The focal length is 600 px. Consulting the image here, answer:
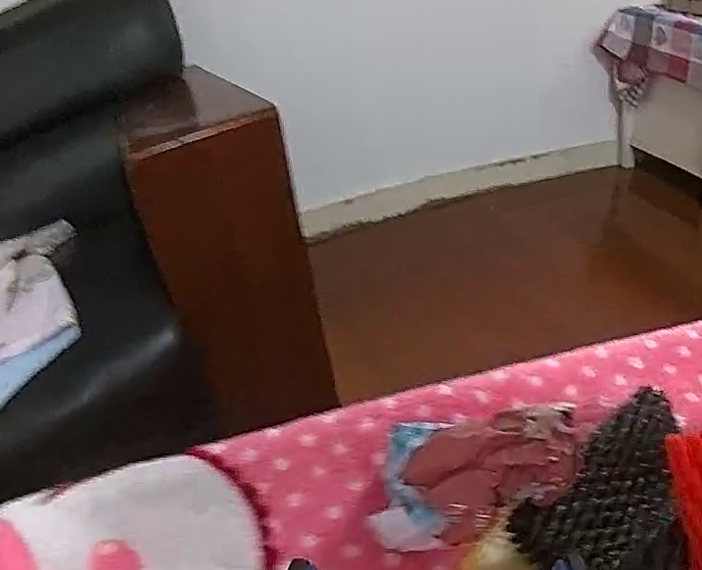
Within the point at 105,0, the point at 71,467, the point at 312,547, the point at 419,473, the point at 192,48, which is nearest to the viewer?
the point at 419,473

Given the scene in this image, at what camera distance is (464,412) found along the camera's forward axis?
278mm

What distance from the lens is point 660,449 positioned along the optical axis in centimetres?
19.6

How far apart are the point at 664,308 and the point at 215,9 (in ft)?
3.867

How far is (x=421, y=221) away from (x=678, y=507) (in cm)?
146.5

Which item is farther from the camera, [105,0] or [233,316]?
[105,0]

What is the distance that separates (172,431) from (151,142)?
361mm

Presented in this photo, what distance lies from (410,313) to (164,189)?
0.713 metres

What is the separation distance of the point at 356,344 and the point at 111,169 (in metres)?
0.592

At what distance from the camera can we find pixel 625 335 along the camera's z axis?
3.633 feet

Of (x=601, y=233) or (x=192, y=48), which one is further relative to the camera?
(x=601, y=233)

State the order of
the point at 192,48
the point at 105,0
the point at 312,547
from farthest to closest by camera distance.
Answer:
the point at 192,48 > the point at 105,0 > the point at 312,547

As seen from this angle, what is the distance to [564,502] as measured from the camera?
0.633 ft

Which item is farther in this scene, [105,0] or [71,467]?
[105,0]

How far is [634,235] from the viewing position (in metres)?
1.432

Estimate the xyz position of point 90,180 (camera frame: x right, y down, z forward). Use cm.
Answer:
(-47.7, -20.9, 103.2)

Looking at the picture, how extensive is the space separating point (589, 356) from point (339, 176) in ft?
4.327

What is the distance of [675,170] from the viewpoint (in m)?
1.707

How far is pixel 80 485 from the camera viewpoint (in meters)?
0.280

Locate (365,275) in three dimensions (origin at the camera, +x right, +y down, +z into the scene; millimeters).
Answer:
(34, -22, 1417)

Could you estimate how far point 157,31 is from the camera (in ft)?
3.477

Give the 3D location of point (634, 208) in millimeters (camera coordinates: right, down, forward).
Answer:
(776, -244, 1556)

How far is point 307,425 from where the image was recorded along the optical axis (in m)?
0.286
